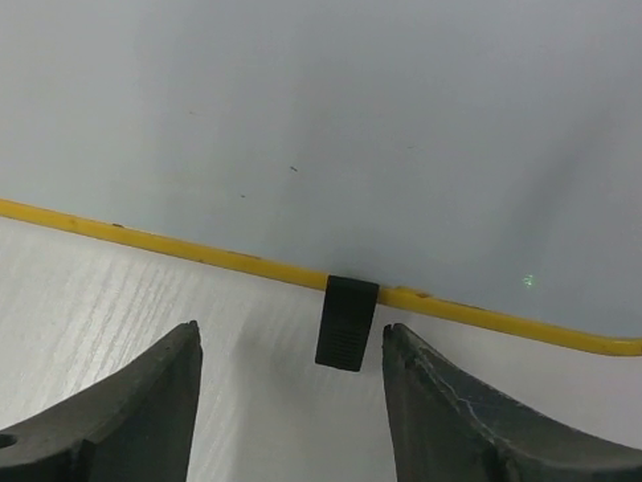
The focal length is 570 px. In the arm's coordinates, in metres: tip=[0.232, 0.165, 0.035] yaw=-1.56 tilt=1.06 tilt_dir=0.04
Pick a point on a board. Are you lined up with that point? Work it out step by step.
Board: at (535, 134)
Going straight down, the gripper lands at: (295, 339)
Gap right in the picture ≈ 0.048 m
Gap up in the picture ≈ 0.035 m
Picture right, in the arm's axes = (cos(yaw), sin(yaw)) = (cos(-1.56), sin(-1.56)) = (0.011, -1.000)
Picture up, in the arm's axes = (-sin(yaw), cos(yaw)) = (1.000, 0.011)
Move = gap right × picture right + gap up × picture up = 0.048 × (0.011, -1.000) + 0.035 × (1.000, 0.011) = (0.036, -0.048) m
Target = tip + move = (0.232, 0.165) + (0.036, -0.048) = (0.268, 0.117) m
Length of the move = √(0.036² + (-0.048)²) = 0.060 m
Lined up (within 0.02 m)? 0.060 ≥ 0.02, so no
